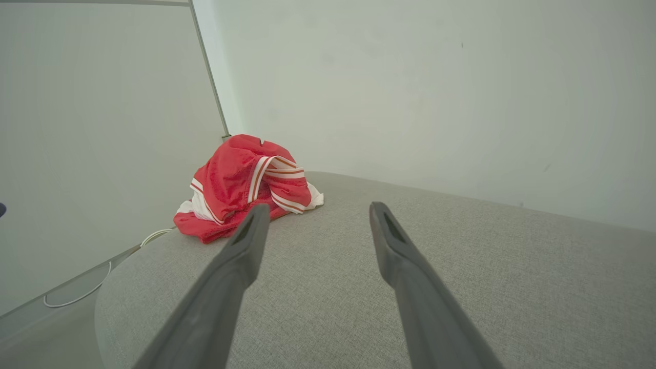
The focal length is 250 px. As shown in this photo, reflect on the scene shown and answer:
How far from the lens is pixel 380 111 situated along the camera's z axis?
2.297ft

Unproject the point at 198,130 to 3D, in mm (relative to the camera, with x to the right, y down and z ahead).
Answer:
(-562, -235, 1099)

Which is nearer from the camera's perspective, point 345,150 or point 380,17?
point 380,17

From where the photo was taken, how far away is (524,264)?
10.14 inches

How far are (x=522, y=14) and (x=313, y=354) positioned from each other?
0.62m

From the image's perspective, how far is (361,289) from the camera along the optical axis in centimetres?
25.8

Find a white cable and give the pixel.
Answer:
(77, 301)

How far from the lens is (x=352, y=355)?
8.04 inches

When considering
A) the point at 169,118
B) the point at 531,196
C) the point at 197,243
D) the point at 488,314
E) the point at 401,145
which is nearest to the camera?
the point at 488,314

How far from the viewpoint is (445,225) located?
0.34m

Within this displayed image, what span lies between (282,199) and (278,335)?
0.687ft

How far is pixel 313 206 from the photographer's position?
1.399 feet

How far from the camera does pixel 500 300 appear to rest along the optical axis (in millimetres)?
222

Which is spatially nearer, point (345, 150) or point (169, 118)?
point (345, 150)

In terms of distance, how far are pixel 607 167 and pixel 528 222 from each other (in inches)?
10.73

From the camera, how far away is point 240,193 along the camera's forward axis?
1.315 feet

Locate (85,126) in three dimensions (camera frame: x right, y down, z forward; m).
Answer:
(-0.816, -0.196, 0.819)

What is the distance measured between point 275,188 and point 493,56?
0.49 m
